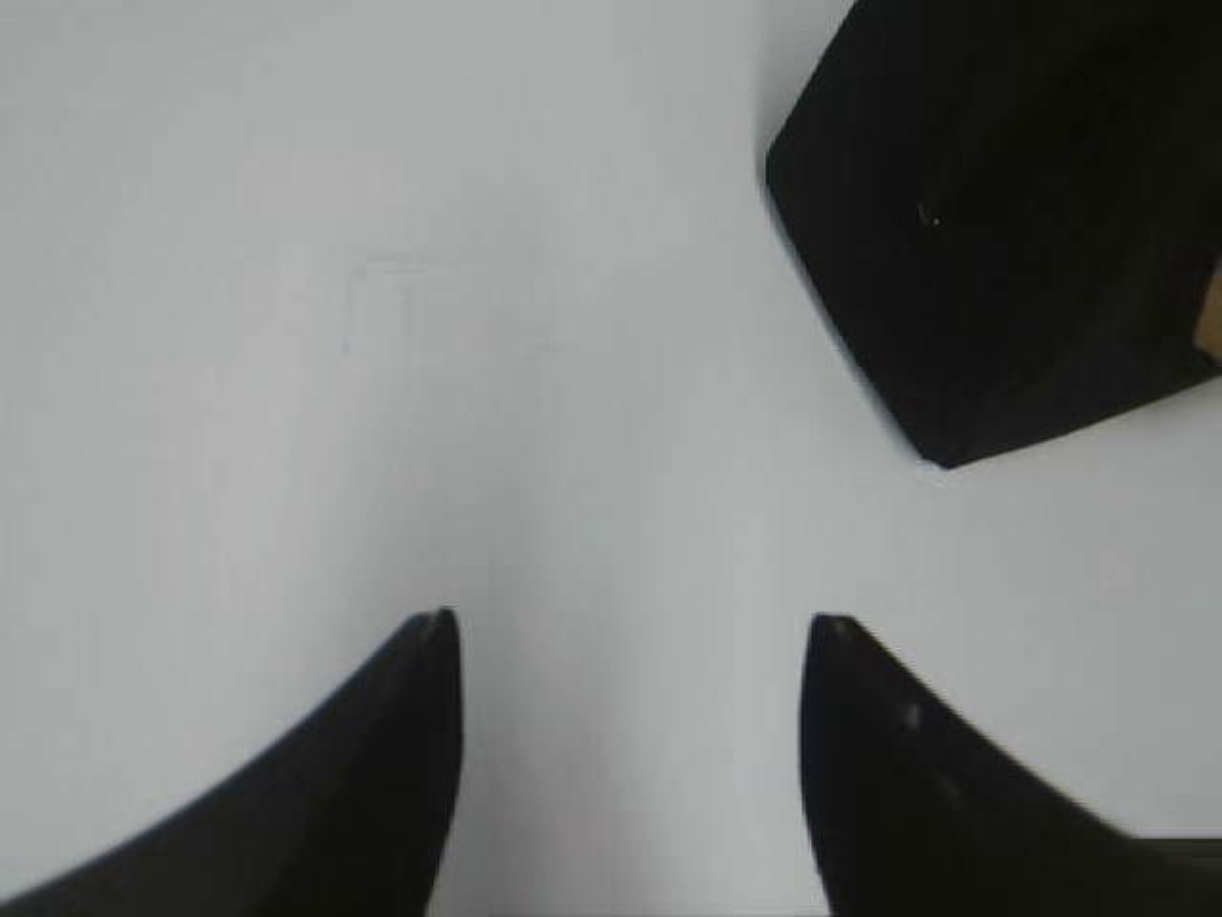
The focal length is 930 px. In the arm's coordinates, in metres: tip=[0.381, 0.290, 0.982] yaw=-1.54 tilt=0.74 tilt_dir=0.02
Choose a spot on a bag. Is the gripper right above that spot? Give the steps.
Bag: pixel (993, 211)
Spot straight below the gripper: (617, 760)
Error right in the picture ≈ 0.100 m
Error up in the picture ≈ 0.137 m
Picture right, in the arm's axes = (cos(yaw), sin(yaw)) = (cos(-1.54), sin(-1.54)) = (0.031, -1.000)
Picture up, in the arm's axes = (-sin(yaw), cos(yaw)) = (1.000, 0.031)
Move = error right * picture right + error up * picture up = 0.100 * (0.031, -1.000) + 0.137 * (1.000, 0.031) = (0.140, -0.096) m
Target = tip + move = (0.381, 0.290) + (0.140, -0.096) = (0.521, 0.194) m
Length of the move = sqrt(0.140^2 + (-0.096)^2) = 0.170 m
Lined up (within 0.02 m)? 0.170 >= 0.02, so no
